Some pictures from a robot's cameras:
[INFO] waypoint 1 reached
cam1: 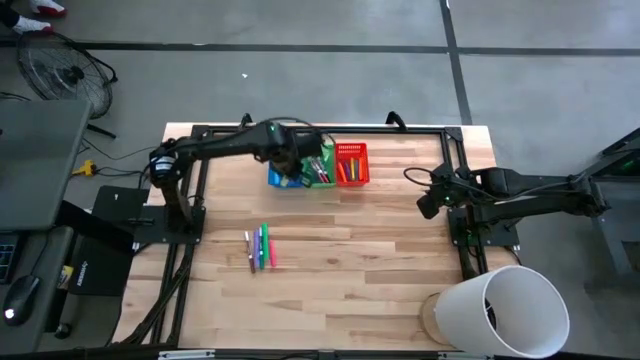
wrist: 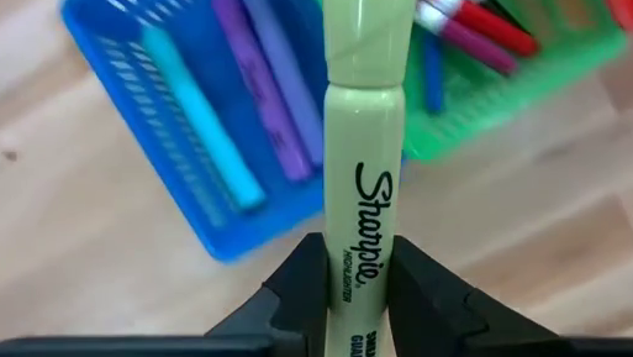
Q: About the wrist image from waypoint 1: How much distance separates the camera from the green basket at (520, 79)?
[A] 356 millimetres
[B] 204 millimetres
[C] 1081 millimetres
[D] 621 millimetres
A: [B]
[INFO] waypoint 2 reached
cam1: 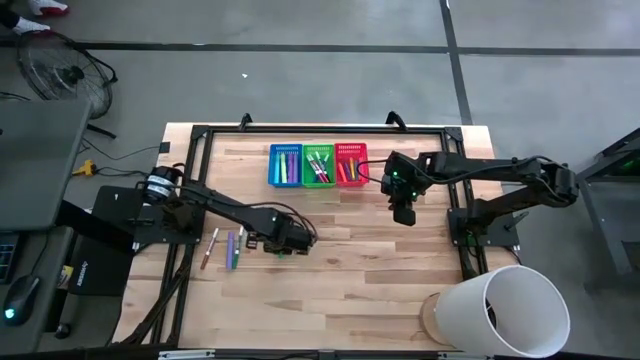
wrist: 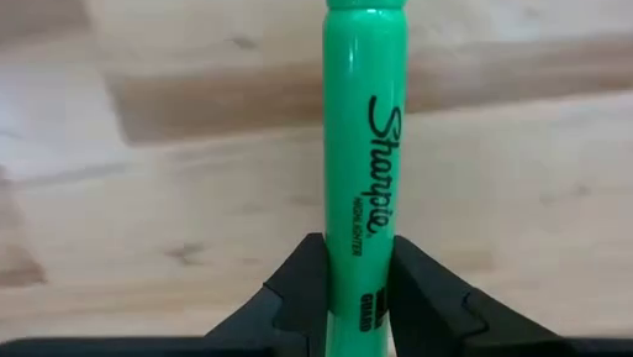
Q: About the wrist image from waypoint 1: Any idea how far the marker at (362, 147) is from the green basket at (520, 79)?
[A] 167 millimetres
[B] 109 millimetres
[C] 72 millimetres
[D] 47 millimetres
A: [A]
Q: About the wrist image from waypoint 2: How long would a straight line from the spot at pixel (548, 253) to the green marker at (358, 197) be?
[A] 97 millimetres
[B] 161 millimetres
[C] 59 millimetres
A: [A]
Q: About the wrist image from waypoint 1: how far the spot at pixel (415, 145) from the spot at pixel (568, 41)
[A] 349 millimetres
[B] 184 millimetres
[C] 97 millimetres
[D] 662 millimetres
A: [C]
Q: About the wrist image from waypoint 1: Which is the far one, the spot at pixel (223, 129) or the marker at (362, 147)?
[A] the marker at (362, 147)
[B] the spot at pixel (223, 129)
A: [B]
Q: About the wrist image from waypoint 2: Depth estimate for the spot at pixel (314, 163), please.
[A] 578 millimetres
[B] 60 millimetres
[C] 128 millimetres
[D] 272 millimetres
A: [C]
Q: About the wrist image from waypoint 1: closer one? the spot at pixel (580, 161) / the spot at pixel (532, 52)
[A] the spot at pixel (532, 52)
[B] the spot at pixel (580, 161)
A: [A]
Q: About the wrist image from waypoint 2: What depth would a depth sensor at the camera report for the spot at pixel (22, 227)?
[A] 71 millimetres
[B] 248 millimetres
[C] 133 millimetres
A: [C]
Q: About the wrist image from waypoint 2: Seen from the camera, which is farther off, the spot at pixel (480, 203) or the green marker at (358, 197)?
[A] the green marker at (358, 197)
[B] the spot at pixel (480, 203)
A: [B]
